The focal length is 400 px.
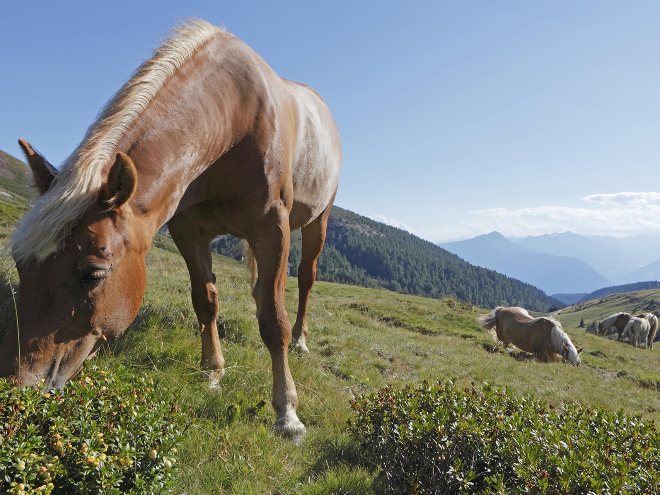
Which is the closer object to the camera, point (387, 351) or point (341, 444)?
point (341, 444)

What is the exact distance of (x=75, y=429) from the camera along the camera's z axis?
1.98 m

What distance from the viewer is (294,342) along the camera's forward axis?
6593mm

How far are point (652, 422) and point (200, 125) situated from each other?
413 centimetres

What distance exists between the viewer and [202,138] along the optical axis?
123 inches

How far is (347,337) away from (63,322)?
6713 millimetres

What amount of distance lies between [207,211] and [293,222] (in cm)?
171

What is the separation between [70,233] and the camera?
2275mm

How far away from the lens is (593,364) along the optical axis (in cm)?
1830

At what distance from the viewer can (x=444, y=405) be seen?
3.15 m

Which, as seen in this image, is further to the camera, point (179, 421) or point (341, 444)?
point (341, 444)

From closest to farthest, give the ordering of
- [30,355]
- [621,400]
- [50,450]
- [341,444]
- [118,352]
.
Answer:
[50,450] → [30,355] → [341,444] → [118,352] → [621,400]

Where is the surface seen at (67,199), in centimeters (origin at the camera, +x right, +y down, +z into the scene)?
(-149, -27, 223)

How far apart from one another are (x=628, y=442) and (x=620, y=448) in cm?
13

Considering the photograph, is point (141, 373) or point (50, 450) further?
point (141, 373)

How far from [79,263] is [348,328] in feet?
29.7

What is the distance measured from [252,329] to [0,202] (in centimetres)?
3699

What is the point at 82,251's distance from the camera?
2.32 metres

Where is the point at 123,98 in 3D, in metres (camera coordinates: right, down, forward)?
(-1.48, -1.07, 2.82)

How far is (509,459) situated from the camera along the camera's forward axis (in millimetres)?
2563

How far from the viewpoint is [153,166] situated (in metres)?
2.75

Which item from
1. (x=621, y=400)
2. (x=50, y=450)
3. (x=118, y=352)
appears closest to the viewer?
(x=50, y=450)

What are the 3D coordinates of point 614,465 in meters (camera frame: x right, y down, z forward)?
(1.68, 1.29, 2.40)
